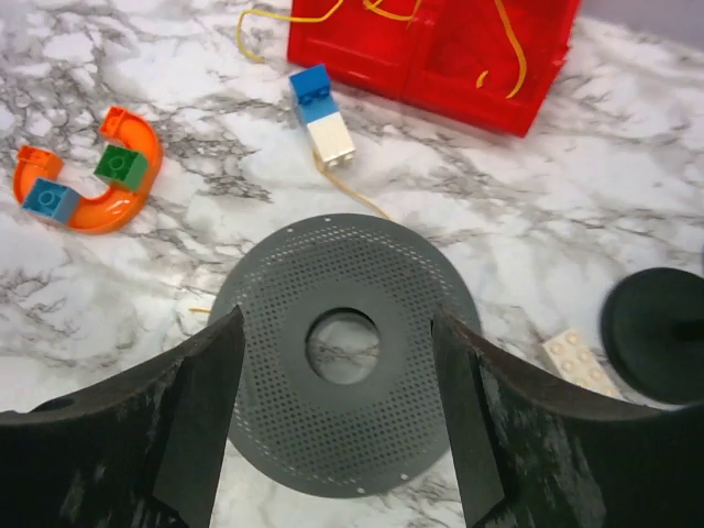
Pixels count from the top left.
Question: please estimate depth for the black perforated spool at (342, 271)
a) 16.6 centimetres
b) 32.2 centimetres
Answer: b)

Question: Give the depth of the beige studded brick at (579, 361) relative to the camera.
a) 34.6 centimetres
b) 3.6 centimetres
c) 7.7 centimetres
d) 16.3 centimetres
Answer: a)

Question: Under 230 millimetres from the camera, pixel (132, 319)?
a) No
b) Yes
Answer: a)

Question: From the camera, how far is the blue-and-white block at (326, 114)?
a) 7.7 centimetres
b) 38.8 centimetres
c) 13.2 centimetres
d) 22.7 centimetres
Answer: b)

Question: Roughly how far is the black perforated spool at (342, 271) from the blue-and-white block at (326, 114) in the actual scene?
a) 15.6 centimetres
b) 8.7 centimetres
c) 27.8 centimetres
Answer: a)

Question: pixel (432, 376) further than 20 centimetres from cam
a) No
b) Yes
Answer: b)

